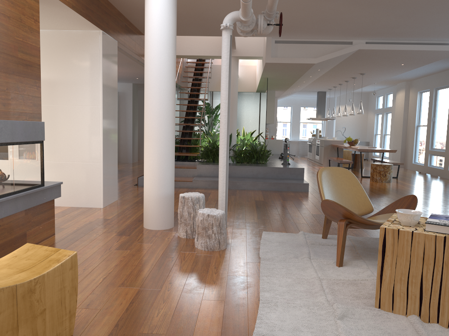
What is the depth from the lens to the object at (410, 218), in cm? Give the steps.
Opposite edges: (395, 210), (421, 214)
True span parallel to the image plane ~ 16.3 cm
Apparent span = sqrt((421 - 395)**2 + (214 - 210)**2) = 26 px
Focal length ~ 390 px
Depth = focal length * true span / apparent span = 390 * 16.3 / 26 = 244.5 cm
